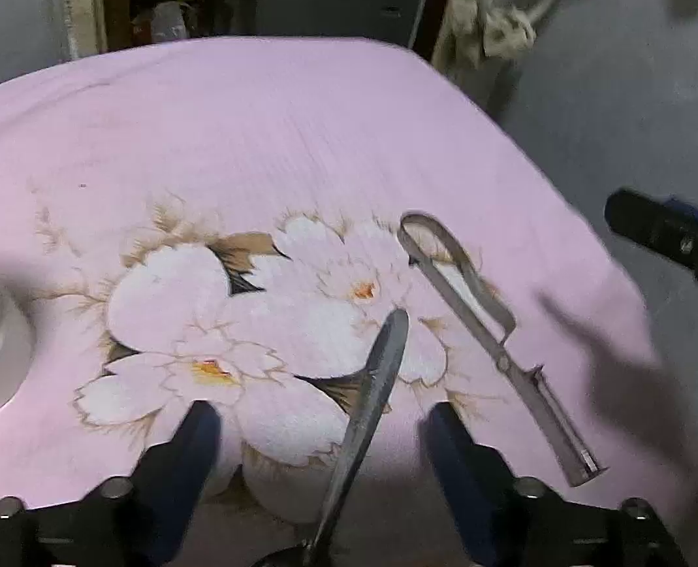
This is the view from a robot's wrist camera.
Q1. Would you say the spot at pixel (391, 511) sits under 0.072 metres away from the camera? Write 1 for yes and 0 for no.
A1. 0

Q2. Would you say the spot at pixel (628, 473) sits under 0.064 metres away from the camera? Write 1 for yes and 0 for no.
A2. 0

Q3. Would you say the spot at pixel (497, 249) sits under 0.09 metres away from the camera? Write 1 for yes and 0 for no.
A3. 0

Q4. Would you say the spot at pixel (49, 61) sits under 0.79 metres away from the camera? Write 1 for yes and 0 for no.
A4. 1

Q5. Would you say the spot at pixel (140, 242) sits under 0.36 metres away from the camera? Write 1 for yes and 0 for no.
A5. 1

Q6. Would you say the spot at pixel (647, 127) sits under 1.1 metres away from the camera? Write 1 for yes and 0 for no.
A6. 1

